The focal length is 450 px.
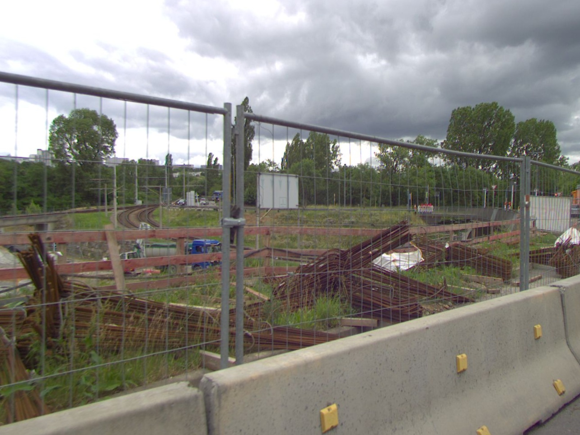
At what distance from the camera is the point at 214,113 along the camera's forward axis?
7.82ft

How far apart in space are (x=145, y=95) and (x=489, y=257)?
902 centimetres

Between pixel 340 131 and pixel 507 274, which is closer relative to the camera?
pixel 340 131

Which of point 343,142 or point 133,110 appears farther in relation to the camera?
point 343,142

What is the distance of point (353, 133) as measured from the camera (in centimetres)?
303

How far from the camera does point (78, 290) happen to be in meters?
35.7

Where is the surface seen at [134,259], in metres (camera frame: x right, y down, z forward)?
(-2.63, 0.68, 7.69)

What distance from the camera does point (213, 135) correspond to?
240 centimetres

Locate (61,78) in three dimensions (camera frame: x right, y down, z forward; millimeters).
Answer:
(-954, -560, 1893)

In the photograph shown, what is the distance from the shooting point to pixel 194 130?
2331mm

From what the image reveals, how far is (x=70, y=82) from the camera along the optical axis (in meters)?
1.92

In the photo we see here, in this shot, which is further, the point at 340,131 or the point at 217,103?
the point at 340,131

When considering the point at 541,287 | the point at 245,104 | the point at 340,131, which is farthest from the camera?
the point at 541,287

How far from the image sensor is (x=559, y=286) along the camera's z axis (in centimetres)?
872

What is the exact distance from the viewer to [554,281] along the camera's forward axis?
9.13 meters

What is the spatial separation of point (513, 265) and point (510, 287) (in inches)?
36.1

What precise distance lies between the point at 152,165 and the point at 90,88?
0.43 metres

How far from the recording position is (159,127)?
7.08ft

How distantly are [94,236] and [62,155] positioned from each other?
5.82 m

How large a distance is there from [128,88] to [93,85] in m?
0.15

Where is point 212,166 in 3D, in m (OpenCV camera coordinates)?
(-0.41, -0.27, 2.43)

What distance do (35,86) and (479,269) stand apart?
947 centimetres

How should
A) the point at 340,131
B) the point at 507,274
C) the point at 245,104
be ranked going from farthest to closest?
1. the point at 507,274
2. the point at 340,131
3. the point at 245,104
